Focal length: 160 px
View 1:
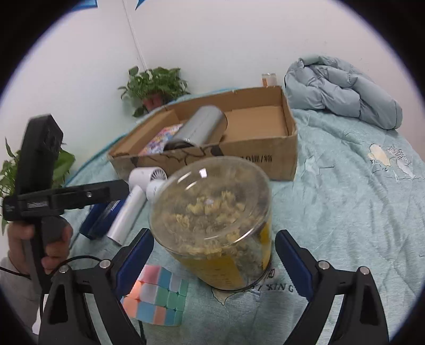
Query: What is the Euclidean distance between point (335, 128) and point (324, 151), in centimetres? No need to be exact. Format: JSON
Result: {"answer_cm": 11}
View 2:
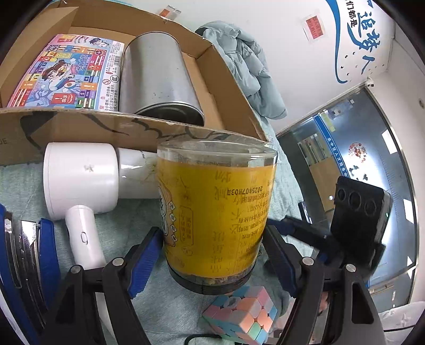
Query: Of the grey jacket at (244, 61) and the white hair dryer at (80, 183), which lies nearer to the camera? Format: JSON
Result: {"answer": "white hair dryer"}
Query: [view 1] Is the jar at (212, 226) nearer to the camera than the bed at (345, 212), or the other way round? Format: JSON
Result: {"answer": "jar"}
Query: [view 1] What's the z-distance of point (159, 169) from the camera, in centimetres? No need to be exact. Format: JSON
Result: {"answer_cm": 29}
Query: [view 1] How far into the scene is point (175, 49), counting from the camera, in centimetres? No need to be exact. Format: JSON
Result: {"answer_cm": 83}
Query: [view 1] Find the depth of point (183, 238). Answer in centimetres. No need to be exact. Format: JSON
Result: {"answer_cm": 9}
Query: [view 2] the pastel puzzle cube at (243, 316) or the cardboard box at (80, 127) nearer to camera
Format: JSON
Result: {"answer": "cardboard box"}
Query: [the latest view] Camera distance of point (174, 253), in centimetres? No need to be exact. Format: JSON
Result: {"answer_cm": 10}
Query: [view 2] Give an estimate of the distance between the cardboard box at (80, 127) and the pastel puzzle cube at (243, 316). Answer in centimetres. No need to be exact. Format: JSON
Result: {"answer_cm": 21}
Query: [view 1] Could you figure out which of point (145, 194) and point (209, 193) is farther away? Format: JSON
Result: {"answer": "point (145, 194)"}
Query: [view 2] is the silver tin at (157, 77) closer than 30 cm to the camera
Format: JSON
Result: {"answer": true}
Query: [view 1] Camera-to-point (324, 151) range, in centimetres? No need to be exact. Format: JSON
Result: {"answer_cm": 27}
